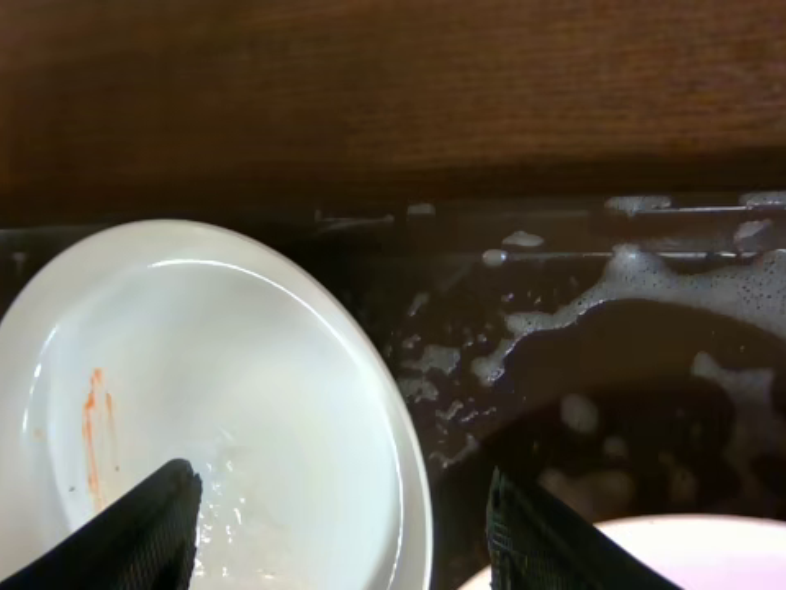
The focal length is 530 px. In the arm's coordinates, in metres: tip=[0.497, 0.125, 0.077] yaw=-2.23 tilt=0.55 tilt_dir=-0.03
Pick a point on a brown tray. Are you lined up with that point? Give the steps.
Brown tray: at (636, 435)
Spot straight below the gripper: (424, 405)
Error right in the picture ≈ 0.060 m
Error up in the picture ≈ -0.004 m
Picture right, in the arm's axes = (cos(yaw), sin(yaw)) = (cos(-2.23), sin(-2.23)) = (-0.612, -0.790)
Picture up, in the arm's axes = (-sin(yaw), cos(yaw)) = (0.790, -0.612)
Move = error right × picture right + error up × picture up = 0.060 × (-0.612, -0.790) + (-0.004) × (0.790, -0.612) = (-0.040, -0.045) m
Goal = tip + move = (0.497, 0.125) + (-0.040, -0.045) = (0.457, 0.080) m
Length of the move = √((-0.040)² + (-0.045)²) = 0.060 m
Lined up (within 0.02 m)? 0.060 ≥ 0.02, so no
